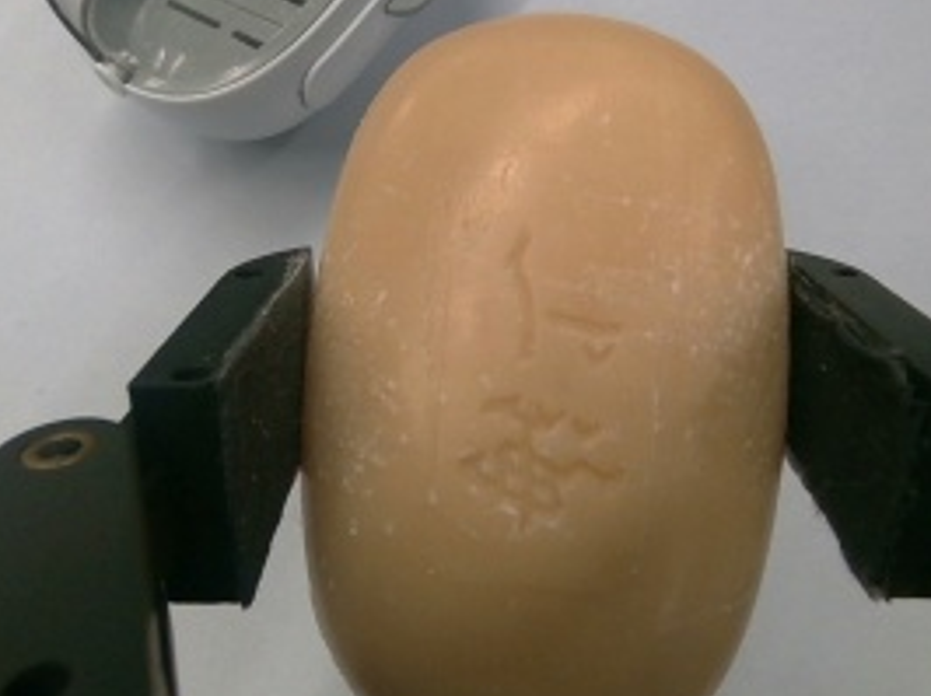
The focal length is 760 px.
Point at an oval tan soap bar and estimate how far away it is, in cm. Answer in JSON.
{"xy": [547, 330], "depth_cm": 8.2}
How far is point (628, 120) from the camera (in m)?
0.089
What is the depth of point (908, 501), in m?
0.076
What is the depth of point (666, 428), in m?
0.082
